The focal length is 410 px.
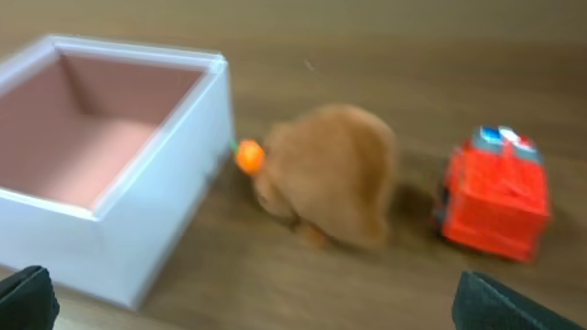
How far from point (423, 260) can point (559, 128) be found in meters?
0.23

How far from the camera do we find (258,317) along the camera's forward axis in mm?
269

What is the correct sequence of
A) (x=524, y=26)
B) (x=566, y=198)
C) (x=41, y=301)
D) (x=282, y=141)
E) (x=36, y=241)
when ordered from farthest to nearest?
(x=524, y=26) → (x=566, y=198) → (x=282, y=141) → (x=36, y=241) → (x=41, y=301)

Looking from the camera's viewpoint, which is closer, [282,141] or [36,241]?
[36,241]

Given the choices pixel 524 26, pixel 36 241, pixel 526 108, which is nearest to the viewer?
pixel 36 241

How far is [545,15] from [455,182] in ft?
1.31

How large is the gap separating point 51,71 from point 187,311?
0.27m

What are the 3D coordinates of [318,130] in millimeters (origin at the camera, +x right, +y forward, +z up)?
(16, 282, 24)

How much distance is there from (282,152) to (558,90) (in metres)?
0.37

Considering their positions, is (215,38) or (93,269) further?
(215,38)

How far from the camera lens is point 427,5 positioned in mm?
569

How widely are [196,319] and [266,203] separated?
0.310 feet

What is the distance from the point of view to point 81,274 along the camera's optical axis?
0.26 metres

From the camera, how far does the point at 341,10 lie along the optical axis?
59.0 centimetres

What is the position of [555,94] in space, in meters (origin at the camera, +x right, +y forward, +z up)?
(0.289, 0.478, 0.079)

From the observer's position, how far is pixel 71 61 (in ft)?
1.26

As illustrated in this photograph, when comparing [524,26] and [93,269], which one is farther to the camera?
[524,26]

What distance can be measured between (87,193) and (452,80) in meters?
0.42

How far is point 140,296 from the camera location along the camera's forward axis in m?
0.28

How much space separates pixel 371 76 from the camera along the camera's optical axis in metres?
0.50

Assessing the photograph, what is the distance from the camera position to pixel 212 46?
0.57 metres

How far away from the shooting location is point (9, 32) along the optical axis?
0.61 meters

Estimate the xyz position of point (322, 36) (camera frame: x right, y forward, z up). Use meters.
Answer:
(0.041, 0.595, 0.188)
